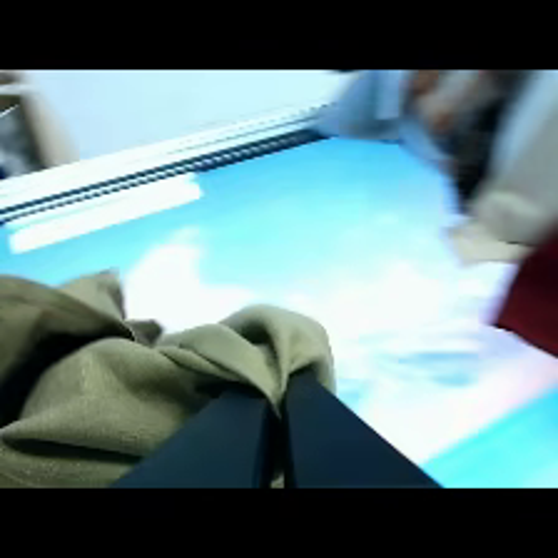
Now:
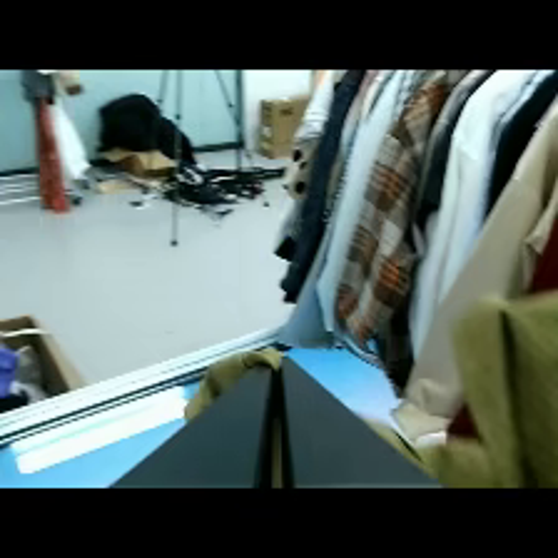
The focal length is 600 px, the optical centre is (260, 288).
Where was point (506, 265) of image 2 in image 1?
out of view
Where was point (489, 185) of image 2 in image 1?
out of view
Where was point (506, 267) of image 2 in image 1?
out of view
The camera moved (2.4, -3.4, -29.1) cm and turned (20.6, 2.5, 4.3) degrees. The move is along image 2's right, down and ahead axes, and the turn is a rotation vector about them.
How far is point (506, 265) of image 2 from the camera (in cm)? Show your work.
In image 1: out of view, so can't triangulate
Depth: about 82.1 cm
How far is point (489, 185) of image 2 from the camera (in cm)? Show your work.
In image 1: out of view, so can't triangulate
Depth: about 85.7 cm
